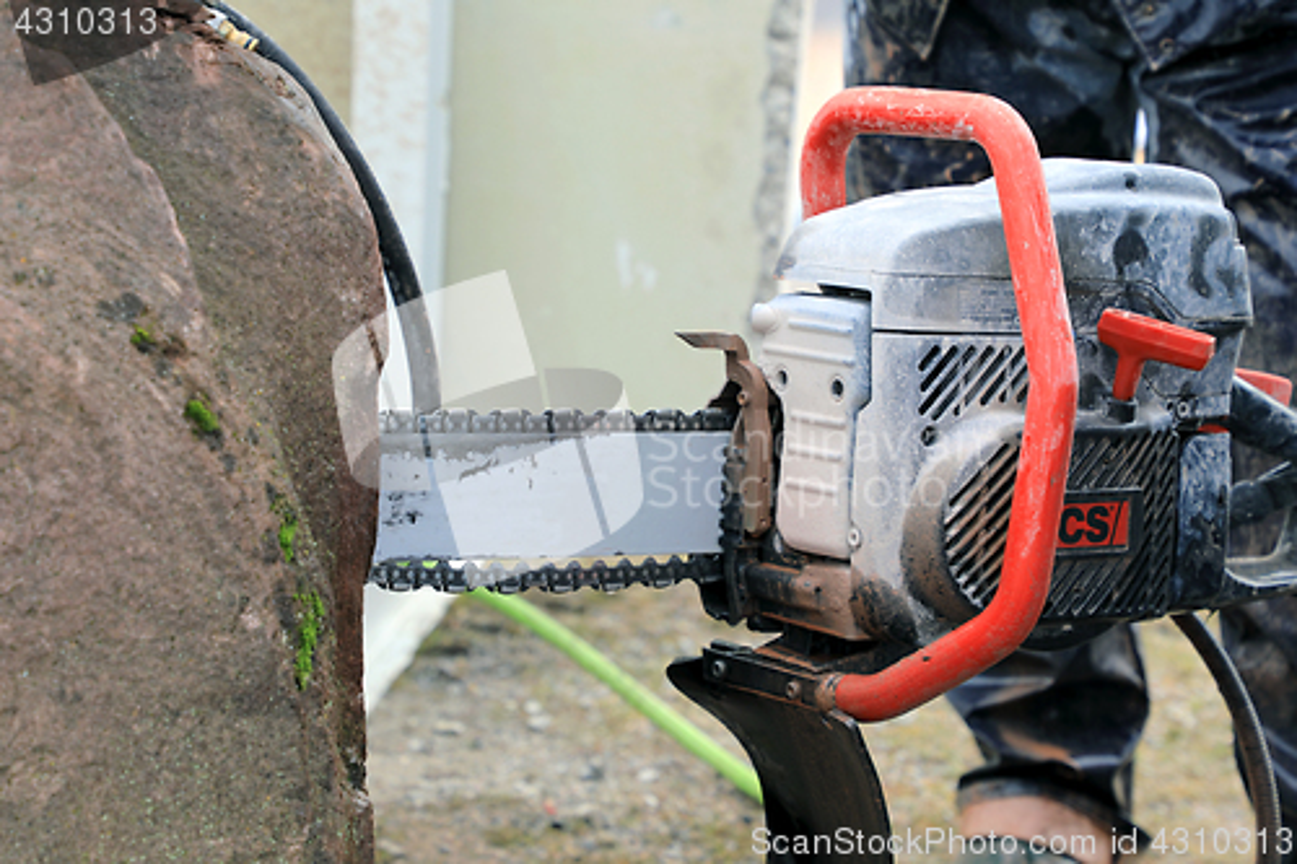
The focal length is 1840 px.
What's the actual width across the red plastic grip located at (1041, 364)? Answer: 6.0 in
What would the red plastic grip located at (1041, 364) measure tip to tip? Answer: 11.2 in
What's the actual width across the chainsaw engine housing located at (961, 406)? Answer: 10.1 in
Jaw opening for the saw chain located at (579, 566)? Answer: 3.8 in
how far apart the chainsaw guide bar located at (535, 496) and the red plastic grip located at (1041, 364) Answer: 10.8 in
